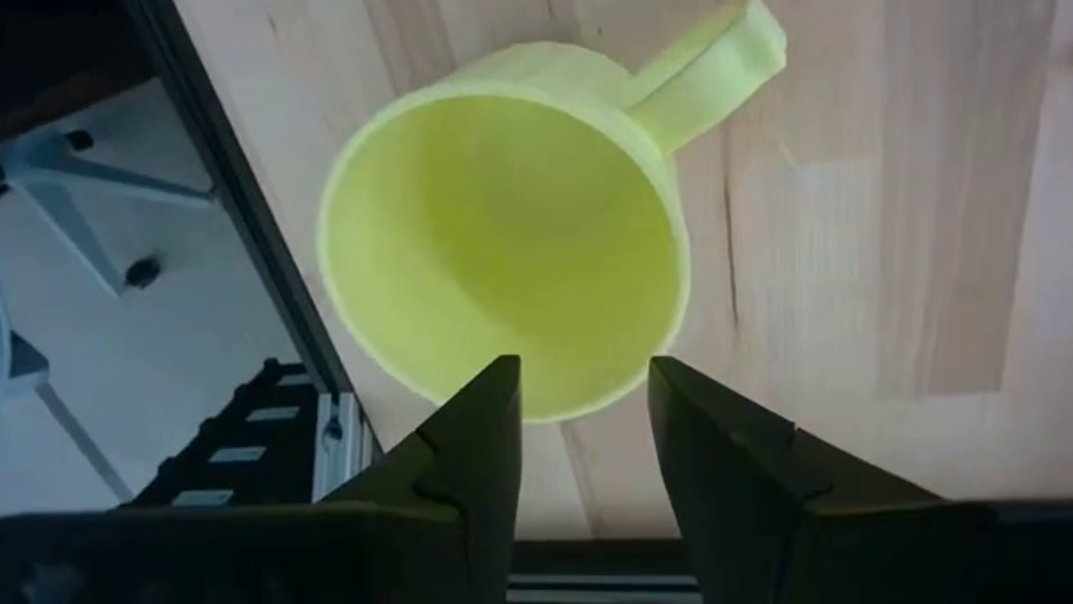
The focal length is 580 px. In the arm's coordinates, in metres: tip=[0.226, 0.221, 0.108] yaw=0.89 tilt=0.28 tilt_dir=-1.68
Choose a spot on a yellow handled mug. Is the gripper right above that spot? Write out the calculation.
Yellow handled mug: pixel (503, 246)
Where the gripper would land: (645, 197)
Error right in the picture ≈ -0.048 m
Error up in the picture ≈ -0.021 m
Picture right, in the arm's axes = (cos(yaw), sin(yaw)) = (cos(0.89), sin(0.89)) = (0.629, 0.777)
Picture up, in the arm's axes = (-sin(yaw), cos(yaw)) = (-0.777, 0.629)
Move = error right × picture right + error up × picture up = -0.048 × (0.629, 0.777) + (-0.021) × (-0.777, 0.629) = (-0.014, -0.051) m
Goal = tip + move = (0.226, 0.221) + (-0.014, -0.051) = (0.212, 0.170) m
Distance to move = √((-0.014)² + (-0.051)²) = 0.053 m
Lined up (within 0.02 m)? 0.053 ≥ 0.02, so no
